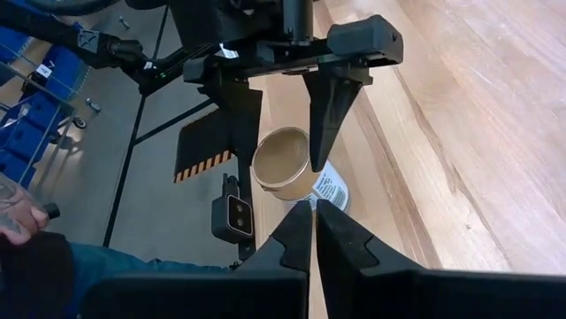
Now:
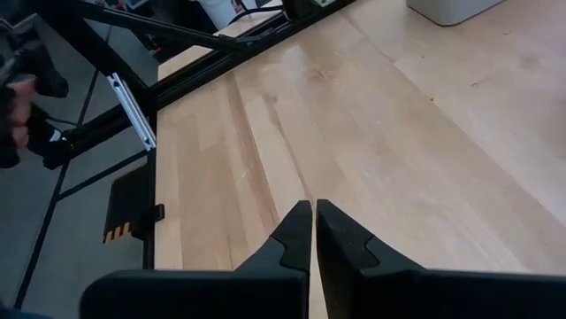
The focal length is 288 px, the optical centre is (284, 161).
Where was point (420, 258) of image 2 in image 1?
[558, 158]
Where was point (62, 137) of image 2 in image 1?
[153, 66]
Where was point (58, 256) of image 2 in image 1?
[138, 192]
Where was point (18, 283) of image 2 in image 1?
[109, 212]
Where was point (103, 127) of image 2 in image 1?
[189, 55]
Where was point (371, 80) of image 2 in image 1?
out of view
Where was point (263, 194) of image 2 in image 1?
[362, 105]
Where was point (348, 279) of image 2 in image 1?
on the gripper
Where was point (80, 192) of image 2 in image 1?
[152, 138]
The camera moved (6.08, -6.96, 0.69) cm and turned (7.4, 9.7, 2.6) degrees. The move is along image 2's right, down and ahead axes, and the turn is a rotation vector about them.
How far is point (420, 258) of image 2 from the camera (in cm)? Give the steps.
In image 1: (558, 158)
Lens distortion: small
Corrected for the turn = (558, 158) rotated by (-7.4, -9.7, -2.6) degrees = (479, 184)
Parallax in y = 184 - 258 = -74 px
Pixels from centre = 184 - 161 = 23 px
Depth = (focal length * move down - pixels from centre * move ahead) / parallax = (288 * (-6.96) - 23 * 0.69) / (-74) = (-2004.48 - 15.87) / (-74) = -2020.35 / (-74) = 27.3 cm
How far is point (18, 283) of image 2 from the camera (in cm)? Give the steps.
In image 1: (109, 212)
Lens distortion: small
Corrected for the turn = (109, 212) rotated by (-7.4, -9.7, -2.6) degrees = (29, 272)
Parallax in x = 29 - 18 = 11 px
Pixels from centre = 29 - 284 = -255 px
Depth = (focal length * move right - pixels from centre * move ahead) / parallax = (288 * 6.08 - (-255) * 0.69) / 11 = (1751.04 - (-175.95)) / 11 = 1926.99 / 11 = 175.2 cm
